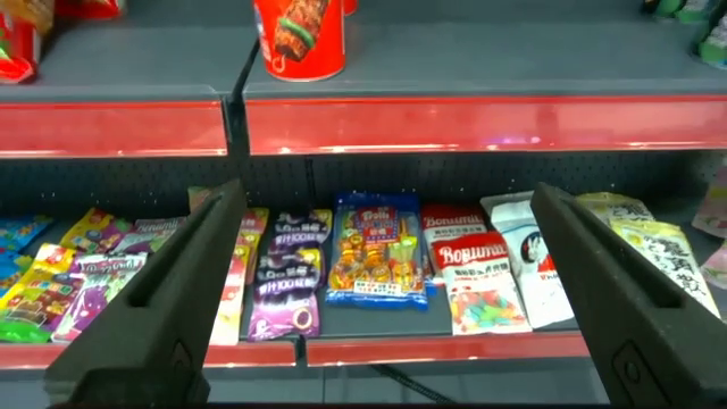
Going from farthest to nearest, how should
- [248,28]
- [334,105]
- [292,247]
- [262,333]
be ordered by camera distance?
[292,247] > [262,333] > [248,28] > [334,105]

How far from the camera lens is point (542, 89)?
0.274 meters

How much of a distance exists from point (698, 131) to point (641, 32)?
13.7 centimetres

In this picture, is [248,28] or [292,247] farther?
[292,247]

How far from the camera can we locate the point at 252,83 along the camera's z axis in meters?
0.287

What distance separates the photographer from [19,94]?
273 mm

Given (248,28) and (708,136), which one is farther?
(248,28)

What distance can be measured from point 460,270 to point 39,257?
75.2cm

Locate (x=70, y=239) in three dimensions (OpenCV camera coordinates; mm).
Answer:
(-547, 49, 698)

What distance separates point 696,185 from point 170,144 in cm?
91.3

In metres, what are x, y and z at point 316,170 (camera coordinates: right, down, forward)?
(-0.087, -0.077, 0.700)

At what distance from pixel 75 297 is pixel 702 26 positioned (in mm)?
924

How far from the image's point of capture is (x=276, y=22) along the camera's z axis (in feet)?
0.850

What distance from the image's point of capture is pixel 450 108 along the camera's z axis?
274 millimetres

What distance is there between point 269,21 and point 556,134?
0.225m

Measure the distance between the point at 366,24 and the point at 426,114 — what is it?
16.1cm

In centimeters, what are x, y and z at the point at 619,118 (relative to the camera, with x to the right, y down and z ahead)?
(19.3, -7.1, 27.9)

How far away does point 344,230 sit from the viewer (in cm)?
66.5

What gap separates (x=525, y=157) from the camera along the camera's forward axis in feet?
2.302

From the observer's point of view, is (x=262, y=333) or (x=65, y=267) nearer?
(x=262, y=333)

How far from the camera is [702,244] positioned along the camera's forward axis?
2.244 feet

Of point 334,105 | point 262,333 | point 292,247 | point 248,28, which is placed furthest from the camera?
point 292,247

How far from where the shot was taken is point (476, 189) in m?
0.752
